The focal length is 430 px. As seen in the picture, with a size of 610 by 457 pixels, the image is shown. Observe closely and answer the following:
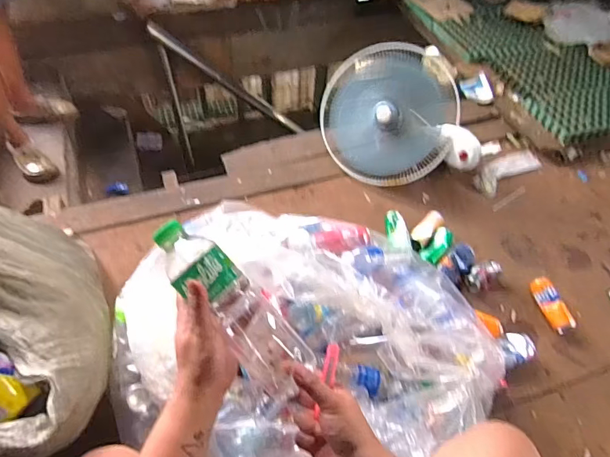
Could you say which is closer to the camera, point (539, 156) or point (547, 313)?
point (547, 313)

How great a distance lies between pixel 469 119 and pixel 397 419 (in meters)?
1.191

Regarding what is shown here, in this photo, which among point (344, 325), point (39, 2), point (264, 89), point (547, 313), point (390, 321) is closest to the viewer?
point (390, 321)

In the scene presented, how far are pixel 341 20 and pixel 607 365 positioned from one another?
189.9cm

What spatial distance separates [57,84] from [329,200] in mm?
1536

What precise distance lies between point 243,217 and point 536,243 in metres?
0.941

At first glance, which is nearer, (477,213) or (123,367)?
(123,367)

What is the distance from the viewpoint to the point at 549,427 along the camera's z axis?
1079 mm

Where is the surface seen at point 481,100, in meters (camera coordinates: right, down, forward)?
(0.695, -0.508, 1.737)

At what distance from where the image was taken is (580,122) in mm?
1615

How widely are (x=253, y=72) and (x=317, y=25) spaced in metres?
0.417

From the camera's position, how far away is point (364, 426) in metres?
0.417

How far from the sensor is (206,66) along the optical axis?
2.247 meters

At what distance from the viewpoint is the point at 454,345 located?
977 mm

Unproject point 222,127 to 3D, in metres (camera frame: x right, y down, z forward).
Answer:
(-0.529, -0.640, 2.737)

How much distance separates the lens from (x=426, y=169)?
1440mm

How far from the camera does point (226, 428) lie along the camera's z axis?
2.492 ft

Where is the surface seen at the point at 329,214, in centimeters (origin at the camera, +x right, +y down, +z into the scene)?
(7.7, -4.4, 139.6)

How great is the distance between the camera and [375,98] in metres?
1.409

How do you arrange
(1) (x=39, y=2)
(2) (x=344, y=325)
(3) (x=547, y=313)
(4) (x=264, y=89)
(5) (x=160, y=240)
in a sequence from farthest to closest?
1. (4) (x=264, y=89)
2. (1) (x=39, y=2)
3. (3) (x=547, y=313)
4. (2) (x=344, y=325)
5. (5) (x=160, y=240)

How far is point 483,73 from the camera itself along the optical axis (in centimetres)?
179.1

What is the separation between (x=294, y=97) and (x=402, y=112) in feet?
5.262

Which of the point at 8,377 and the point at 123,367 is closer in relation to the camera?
the point at 8,377
